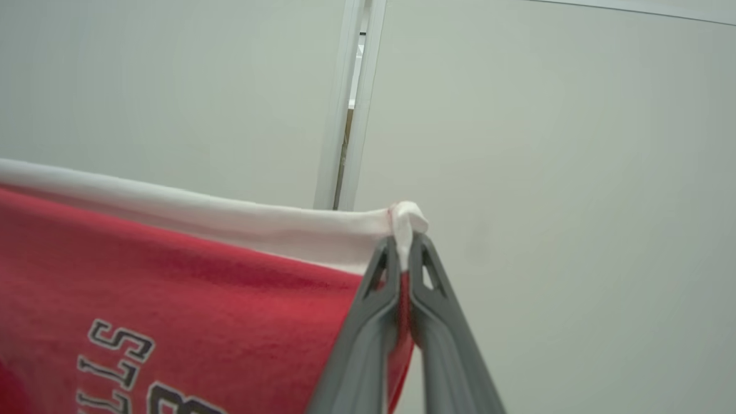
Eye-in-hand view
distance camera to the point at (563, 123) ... 0.633 m
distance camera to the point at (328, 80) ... 0.735 m
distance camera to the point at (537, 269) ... 0.610 m
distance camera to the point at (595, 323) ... 0.584 m
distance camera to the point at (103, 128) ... 0.817 m
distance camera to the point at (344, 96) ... 0.726 m
